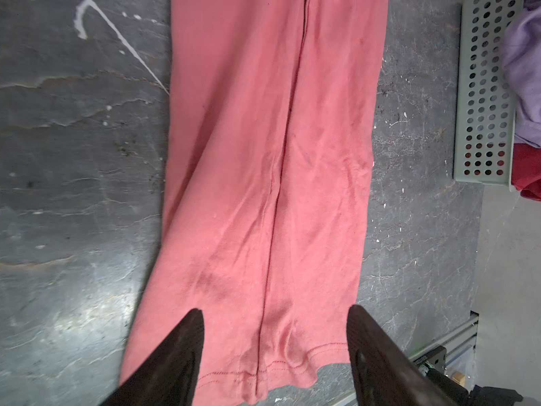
the hem @ [269, 369] depth (from camera) = 0.210 m
pixel [304, 315] distance from lens = 0.249 m
closer to camera (pixel [233, 89] vs pixel [396, 59]) = pixel [233, 89]
distance from camera to pixel [13, 315] = 0.135 m
range to pixel [367, 355] = 0.078 m
nearer item, pixel [276, 319] vs pixel [337, 282] = pixel [276, 319]
Euclidean distance pixel [396, 59] to the hem @ [269, 369] = 0.384 m
